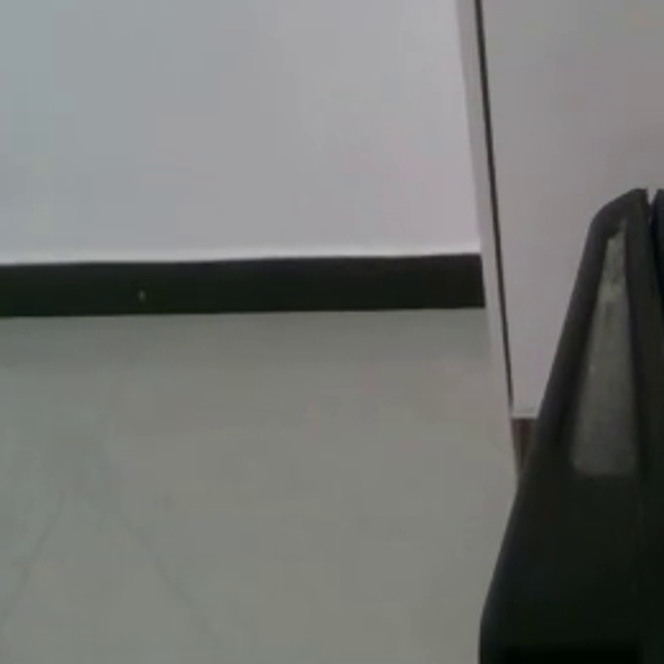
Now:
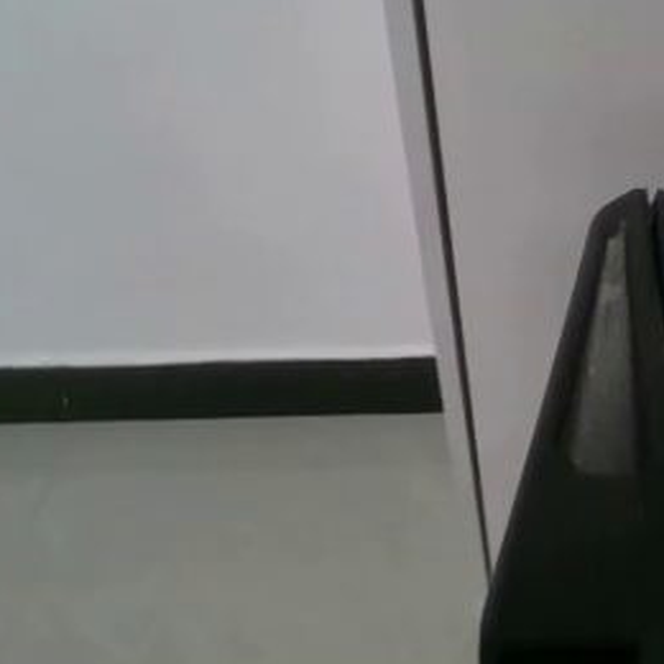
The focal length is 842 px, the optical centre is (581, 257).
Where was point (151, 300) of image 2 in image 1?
[220, 199]
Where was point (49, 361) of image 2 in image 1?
[130, 256]
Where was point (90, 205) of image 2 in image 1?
[174, 112]
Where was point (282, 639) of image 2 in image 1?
[335, 478]
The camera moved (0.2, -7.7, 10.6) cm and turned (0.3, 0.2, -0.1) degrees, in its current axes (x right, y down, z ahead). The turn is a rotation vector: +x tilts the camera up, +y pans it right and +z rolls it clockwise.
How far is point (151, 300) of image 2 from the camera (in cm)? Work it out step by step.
Match in image 1: (220, 199)
Lens distortion: small
With the camera's turn undone = (220, 199) rotated by (-0.3, -0.2, 0.1) degrees = (217, 203)
Parallax in y = 203 - 300 = -97 px
Pixels from centre = 203 - 257 = -54 px
Depth = (focal length * move down - pixels from centre * move ahead) / parallax = (842 * (-7.7) - (-54) * 10.6) / (-97) = (-6483.4 - (-572.4)) / (-97) = -5911 / (-97) = 60.9 cm
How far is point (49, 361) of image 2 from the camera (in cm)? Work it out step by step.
Match in image 1: (130, 256)
Lens distortion: small
With the camera's turn undone = (130, 256) rotated by (-0.3, -0.2, 0.1) degrees = (126, 260)
Parallax in y = 260 - 361 = -101 px
Pixels from centre = 260 - 257 = 3 px
Depth = (focal length * move down - pixels from centre * move ahead) / parallax = (842 * (-7.7) - 3 * 10.6) / (-101) = (-6483.4 - 31.8) / (-101) = -6515.2 / (-101) = 64.5 cm
